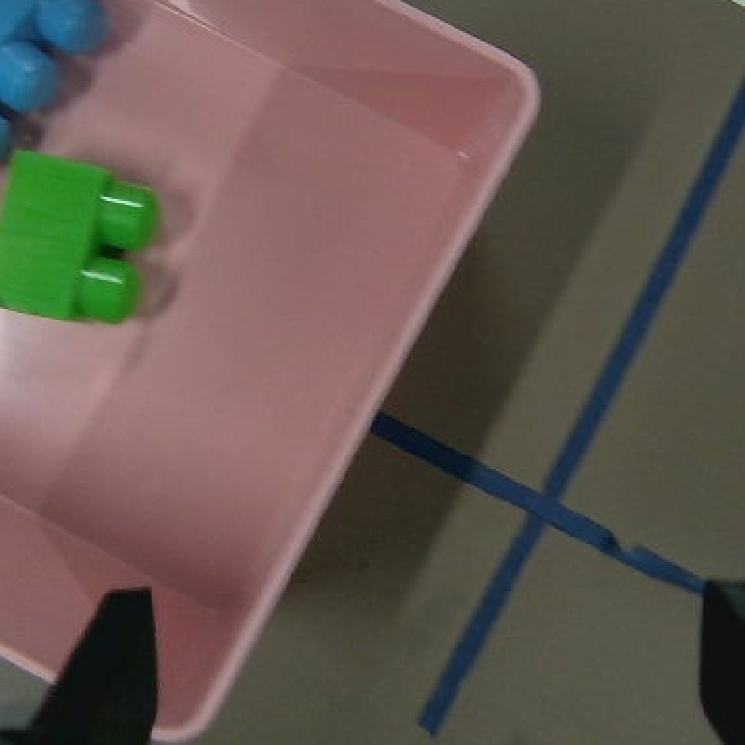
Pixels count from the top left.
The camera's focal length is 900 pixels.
Relative to my gripper, is the pink box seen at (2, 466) on the left or the right? -> left
